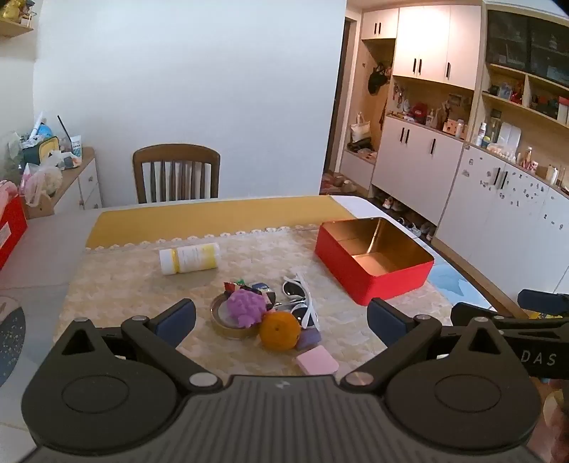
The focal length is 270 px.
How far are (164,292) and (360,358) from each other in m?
0.319

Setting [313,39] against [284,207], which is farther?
[313,39]

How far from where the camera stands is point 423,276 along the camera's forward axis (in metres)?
0.461

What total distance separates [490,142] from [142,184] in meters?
2.505

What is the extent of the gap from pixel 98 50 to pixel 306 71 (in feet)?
3.535

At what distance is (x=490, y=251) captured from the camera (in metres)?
1.609

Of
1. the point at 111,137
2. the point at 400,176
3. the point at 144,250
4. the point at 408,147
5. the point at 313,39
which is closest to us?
the point at 144,250

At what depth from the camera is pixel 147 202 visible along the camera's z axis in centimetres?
125.0

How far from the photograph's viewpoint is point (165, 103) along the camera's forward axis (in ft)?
3.470

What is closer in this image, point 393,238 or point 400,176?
point 393,238

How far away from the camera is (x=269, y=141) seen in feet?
4.520

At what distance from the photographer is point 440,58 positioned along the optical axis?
1628 mm

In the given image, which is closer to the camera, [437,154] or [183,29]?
[183,29]

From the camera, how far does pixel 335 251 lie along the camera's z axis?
1.579 feet

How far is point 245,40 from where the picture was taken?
1.025m

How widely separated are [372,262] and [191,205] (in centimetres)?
46.8

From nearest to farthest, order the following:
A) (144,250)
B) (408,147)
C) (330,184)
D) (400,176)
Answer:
(144,250) → (408,147) → (400,176) → (330,184)

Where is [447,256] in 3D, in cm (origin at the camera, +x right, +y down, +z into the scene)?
(144.9, 16.2, 200.0)

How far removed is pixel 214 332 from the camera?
1.154 feet

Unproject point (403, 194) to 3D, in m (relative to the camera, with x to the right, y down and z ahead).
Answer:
(1.220, -0.438, 2.450)

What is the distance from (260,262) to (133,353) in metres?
0.423

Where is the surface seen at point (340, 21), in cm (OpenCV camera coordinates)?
(33.1, -122.0, 110.2)

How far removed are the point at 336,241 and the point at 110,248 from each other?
1.493 feet
